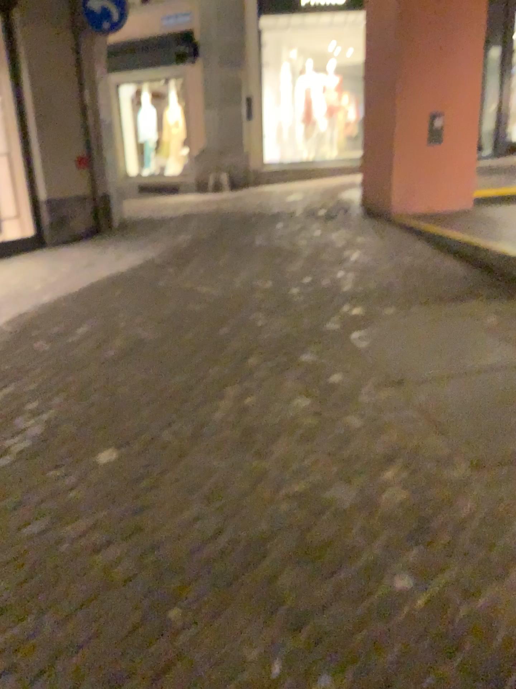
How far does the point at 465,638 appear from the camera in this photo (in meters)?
1.46

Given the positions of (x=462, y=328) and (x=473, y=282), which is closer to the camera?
(x=462, y=328)

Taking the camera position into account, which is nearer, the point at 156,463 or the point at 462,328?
the point at 156,463

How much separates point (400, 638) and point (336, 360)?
1.79 m

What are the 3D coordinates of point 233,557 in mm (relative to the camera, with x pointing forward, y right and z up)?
(1807, -72, -686)

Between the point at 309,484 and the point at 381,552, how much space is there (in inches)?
16.8

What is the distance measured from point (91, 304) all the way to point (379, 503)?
3281 millimetres

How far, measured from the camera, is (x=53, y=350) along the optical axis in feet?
12.3

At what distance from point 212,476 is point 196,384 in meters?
0.86

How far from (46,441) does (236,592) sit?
135 centimetres

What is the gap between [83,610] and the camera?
65.2 inches

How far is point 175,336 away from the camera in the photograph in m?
3.74

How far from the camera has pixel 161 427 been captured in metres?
2.63

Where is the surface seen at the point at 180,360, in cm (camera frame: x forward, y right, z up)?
(336, -45, -14)

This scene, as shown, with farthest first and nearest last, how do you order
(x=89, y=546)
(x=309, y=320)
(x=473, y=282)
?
(x=473, y=282), (x=309, y=320), (x=89, y=546)

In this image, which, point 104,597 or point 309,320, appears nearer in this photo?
point 104,597

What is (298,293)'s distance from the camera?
4289 millimetres

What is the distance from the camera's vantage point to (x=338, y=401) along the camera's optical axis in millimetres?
2721

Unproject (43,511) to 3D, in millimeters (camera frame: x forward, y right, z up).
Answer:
(2125, -785, -639)

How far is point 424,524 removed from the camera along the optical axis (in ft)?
6.13

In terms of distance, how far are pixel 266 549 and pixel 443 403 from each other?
3.82 feet

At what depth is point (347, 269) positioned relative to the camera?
15.5 feet

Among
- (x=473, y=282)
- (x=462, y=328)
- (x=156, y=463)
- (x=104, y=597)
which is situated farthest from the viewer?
(x=473, y=282)
